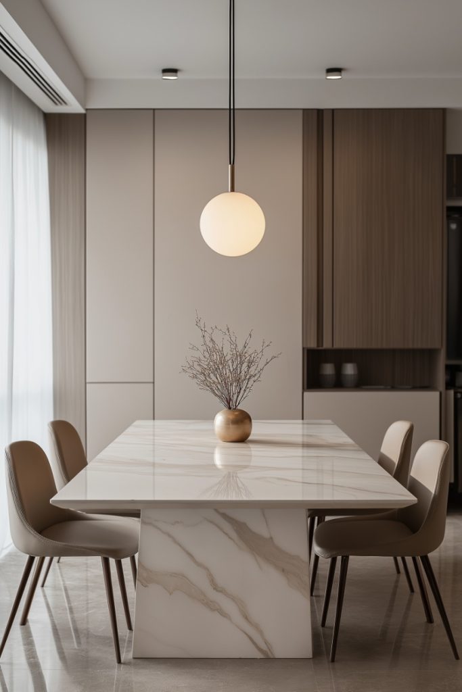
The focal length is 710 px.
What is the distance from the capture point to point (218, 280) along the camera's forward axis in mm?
4871

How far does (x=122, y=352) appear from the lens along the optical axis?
4.84 meters

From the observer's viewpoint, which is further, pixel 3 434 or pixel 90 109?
pixel 90 109

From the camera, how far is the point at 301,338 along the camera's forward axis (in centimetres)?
487

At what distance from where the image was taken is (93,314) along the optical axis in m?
4.83

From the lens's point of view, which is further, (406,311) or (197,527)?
(406,311)

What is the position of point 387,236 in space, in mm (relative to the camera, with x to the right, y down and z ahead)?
(1064, -745, 4840)

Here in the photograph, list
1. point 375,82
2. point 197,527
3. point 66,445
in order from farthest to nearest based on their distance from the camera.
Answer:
1. point 375,82
2. point 66,445
3. point 197,527

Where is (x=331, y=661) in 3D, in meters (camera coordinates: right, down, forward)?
(0.36, 1.14, 2.58)

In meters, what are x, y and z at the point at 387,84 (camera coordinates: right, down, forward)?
(1.05, -1.76, 4.79)

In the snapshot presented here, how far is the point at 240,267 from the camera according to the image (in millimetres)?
4871

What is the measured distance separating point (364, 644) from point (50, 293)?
307cm

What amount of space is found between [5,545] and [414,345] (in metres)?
2.88

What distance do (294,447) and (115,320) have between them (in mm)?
2147

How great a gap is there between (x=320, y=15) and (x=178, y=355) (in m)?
2.27

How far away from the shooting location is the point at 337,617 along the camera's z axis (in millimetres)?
2566

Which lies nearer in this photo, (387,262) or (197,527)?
(197,527)

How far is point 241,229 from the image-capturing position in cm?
319

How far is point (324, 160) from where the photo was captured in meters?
4.84

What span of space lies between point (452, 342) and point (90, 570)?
9.35ft

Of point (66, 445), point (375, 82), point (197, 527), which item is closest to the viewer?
point (197, 527)

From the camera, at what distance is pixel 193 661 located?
2.57 metres

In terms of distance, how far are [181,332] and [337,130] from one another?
68.3 inches
